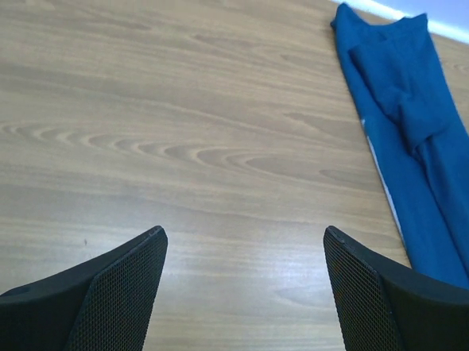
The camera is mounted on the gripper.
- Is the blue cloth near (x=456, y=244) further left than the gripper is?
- no
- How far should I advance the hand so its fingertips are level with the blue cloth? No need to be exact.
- 0.13 m
